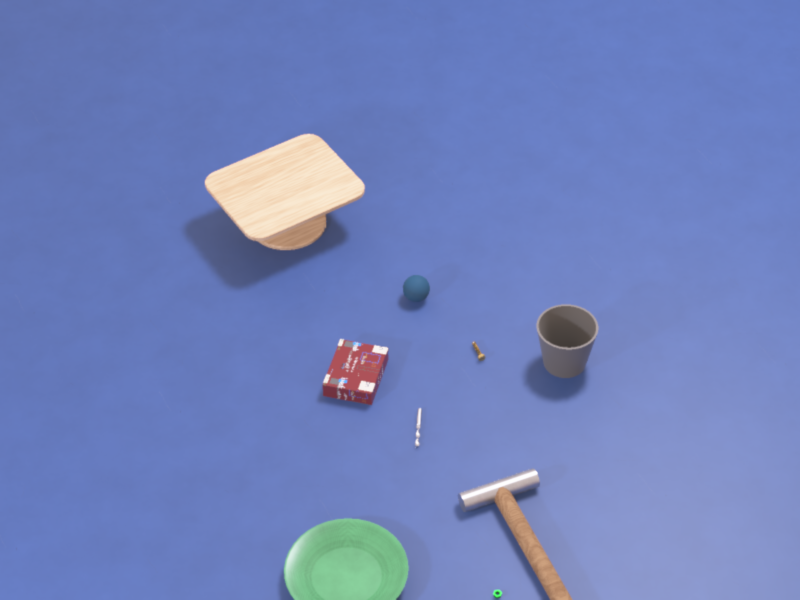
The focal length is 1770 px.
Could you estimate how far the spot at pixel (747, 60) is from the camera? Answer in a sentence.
The spot at pixel (747, 60) has a depth from the camera of 3.06 m.
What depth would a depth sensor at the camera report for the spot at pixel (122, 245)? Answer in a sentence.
The distance between the lens and the spot at pixel (122, 245) is 2.76 m.
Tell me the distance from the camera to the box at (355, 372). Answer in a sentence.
The range from the camera to the box at (355, 372) is 2.54 m.
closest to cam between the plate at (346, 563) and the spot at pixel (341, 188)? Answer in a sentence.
Comparing the plate at (346, 563) with the spot at pixel (341, 188), the nearer to the camera is the plate at (346, 563).
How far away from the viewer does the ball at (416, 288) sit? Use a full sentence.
The camera's distance to the ball at (416, 288) comes out to 2.64 m.
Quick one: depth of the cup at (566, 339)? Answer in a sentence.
The z-distance from the camera to the cup at (566, 339) is 2.59 m.
